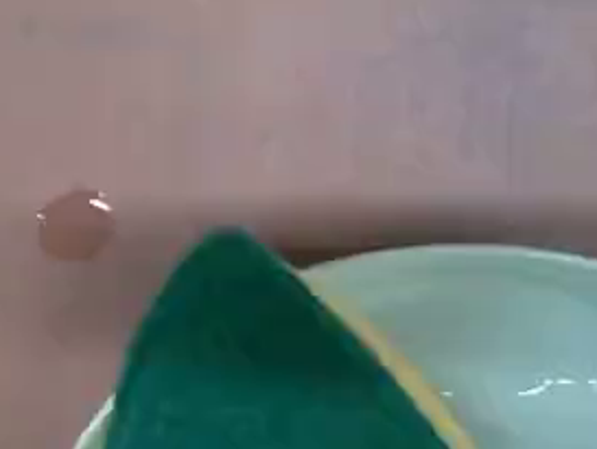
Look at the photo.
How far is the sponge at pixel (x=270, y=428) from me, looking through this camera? Approximately 5.1 in.
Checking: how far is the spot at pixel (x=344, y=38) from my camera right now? Approximately 7.1 in.
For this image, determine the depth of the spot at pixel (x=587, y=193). Approximately 6.9 in.
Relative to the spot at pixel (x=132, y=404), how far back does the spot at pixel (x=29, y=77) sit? Approximately 2.4 in.
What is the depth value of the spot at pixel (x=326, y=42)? Approximately 7.1 in.
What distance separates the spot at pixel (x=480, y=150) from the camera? Approximately 7.0 in.
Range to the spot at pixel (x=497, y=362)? Approximately 6.9 in.
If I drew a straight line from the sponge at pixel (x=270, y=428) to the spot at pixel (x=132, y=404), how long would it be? Approximately 0.9 in.
